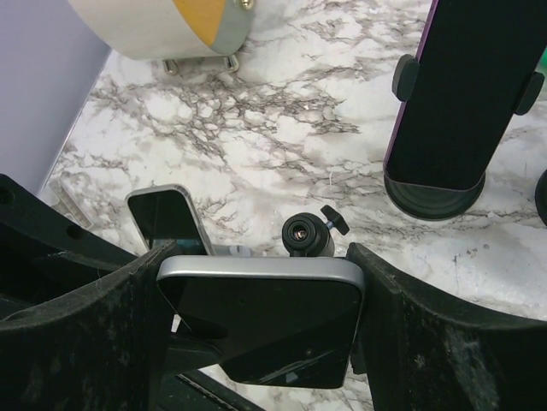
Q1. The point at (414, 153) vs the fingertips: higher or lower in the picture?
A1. higher

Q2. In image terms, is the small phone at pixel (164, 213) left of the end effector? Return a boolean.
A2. true

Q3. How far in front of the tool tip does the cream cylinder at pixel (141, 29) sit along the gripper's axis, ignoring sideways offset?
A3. 39.2 cm

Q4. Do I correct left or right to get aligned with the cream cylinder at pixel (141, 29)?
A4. left

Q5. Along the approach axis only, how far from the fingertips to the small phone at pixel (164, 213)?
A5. 13.6 cm

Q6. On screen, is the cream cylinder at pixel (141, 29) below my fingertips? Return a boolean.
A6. false

